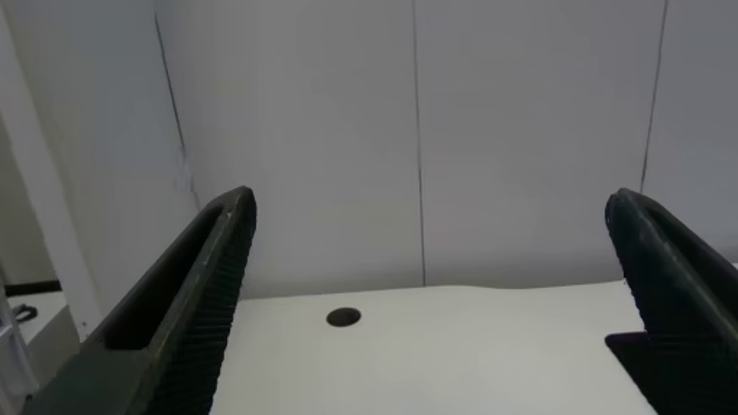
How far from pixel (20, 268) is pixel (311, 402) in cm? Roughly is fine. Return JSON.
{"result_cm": 237}
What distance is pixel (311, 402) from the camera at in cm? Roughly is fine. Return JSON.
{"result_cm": 61}
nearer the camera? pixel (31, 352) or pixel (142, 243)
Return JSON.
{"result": "pixel (142, 243)"}
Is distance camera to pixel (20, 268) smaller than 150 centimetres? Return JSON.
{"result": false}
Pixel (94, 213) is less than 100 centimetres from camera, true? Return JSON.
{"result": true}
